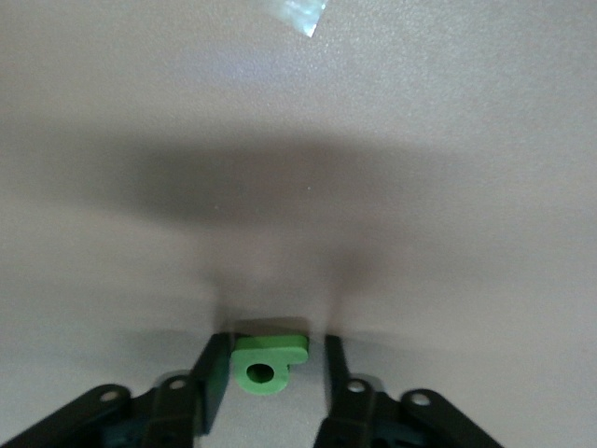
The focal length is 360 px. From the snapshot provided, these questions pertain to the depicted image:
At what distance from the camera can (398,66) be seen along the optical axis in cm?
12.1

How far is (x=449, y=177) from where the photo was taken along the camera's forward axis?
0.13m

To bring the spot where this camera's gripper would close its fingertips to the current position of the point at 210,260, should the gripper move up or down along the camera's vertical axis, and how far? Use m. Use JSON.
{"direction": "up", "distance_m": 0.046}

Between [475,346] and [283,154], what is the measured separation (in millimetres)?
113

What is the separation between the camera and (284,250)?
0.14 m

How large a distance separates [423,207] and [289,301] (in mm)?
64

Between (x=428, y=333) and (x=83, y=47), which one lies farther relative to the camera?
(x=428, y=333)

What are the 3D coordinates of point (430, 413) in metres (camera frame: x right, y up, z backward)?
(0.037, -0.053, -0.101)

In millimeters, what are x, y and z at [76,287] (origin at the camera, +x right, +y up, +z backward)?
(-95, -26, -152)

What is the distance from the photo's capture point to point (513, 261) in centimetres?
14.0

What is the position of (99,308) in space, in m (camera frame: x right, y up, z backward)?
(-0.087, -0.036, -0.154)

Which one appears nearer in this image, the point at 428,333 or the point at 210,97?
the point at 210,97

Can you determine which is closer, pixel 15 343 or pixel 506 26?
pixel 506 26

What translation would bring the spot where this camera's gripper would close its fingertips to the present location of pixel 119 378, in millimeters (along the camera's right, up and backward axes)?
(-72, -11, -1)

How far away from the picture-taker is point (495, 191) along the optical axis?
5.19 inches

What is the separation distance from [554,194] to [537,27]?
0.188ft

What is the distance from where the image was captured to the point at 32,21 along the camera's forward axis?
121 mm

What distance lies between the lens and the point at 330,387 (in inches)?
4.89

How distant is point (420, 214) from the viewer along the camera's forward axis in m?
0.14

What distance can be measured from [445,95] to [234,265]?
10.0 cm

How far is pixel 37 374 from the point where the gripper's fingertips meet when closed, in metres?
0.11

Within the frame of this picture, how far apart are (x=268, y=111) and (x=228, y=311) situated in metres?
0.08

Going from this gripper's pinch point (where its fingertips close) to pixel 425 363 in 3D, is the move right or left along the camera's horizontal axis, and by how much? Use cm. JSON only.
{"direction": "right", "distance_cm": 6.5}

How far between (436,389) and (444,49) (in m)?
0.14

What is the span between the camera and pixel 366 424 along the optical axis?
0.09 metres
